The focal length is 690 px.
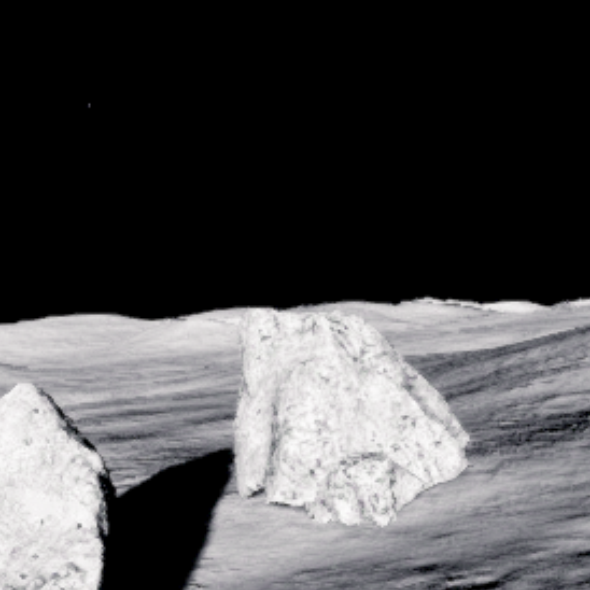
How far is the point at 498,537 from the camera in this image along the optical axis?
16030mm

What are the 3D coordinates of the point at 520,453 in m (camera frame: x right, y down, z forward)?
(6.69, 4.77, 23.06)

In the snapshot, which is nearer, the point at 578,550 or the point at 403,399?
the point at 578,550

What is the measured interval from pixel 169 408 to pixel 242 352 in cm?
5776

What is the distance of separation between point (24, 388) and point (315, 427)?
320 inches

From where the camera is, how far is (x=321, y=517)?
19.9 meters

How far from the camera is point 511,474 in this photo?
20581mm

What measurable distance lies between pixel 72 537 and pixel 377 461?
8.57 metres

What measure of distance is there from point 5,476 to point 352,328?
11569mm

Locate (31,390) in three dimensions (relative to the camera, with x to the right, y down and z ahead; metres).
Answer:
(-6.08, 2.21, 15.39)

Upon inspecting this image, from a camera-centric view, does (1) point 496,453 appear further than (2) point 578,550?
Yes

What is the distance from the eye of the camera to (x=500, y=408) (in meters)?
33.6

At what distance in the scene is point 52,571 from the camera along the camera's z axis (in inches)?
497

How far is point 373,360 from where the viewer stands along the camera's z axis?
21.7m

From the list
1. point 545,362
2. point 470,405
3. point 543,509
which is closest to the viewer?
point 543,509

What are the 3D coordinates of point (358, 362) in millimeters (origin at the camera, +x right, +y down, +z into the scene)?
(1749, 2001, 21607)

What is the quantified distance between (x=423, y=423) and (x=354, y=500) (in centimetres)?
323

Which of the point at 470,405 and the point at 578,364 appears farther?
the point at 578,364

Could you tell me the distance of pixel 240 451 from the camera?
23859 mm

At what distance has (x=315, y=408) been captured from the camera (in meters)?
19.9

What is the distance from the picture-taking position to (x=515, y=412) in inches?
1221

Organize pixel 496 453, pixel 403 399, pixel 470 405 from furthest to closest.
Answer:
1. pixel 470 405
2. pixel 496 453
3. pixel 403 399

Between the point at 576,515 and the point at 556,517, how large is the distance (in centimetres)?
40
